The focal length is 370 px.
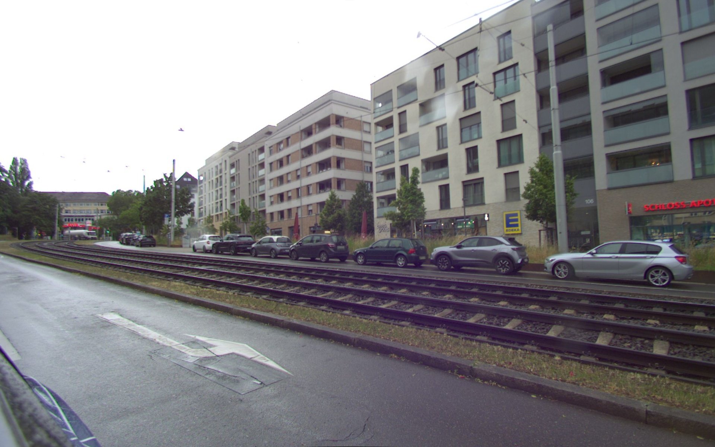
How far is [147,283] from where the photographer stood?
33.1 ft

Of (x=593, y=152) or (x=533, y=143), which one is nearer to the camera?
(x=593, y=152)

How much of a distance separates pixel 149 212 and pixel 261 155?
88.4 feet

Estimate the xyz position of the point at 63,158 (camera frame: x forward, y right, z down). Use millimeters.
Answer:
(21106, -16415, -3516)

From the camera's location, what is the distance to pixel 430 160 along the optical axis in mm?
38212

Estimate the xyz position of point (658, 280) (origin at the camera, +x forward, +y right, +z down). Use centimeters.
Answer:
(1169, 966, 177)

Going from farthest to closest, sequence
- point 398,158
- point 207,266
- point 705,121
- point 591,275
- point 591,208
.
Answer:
point 398,158 → point 591,208 → point 705,121 → point 207,266 → point 591,275

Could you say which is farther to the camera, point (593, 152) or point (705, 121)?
point (593, 152)

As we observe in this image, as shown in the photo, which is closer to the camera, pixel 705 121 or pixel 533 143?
pixel 705 121

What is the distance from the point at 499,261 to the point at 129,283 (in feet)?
42.4

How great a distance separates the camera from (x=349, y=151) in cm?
5232

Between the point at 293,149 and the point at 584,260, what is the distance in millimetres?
50965

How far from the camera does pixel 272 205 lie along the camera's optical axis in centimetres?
6448

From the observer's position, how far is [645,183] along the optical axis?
23.2m

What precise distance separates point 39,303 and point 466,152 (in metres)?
32.2

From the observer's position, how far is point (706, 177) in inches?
828

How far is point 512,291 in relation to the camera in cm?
972

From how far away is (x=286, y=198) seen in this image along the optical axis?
2393 inches

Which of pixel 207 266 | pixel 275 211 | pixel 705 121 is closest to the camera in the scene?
pixel 207 266

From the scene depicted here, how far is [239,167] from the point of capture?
77239 millimetres

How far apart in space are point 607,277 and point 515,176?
62.4ft

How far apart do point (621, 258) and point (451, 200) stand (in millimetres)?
22713

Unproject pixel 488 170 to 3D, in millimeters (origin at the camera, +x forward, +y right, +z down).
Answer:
(31866, 11708, -4295)
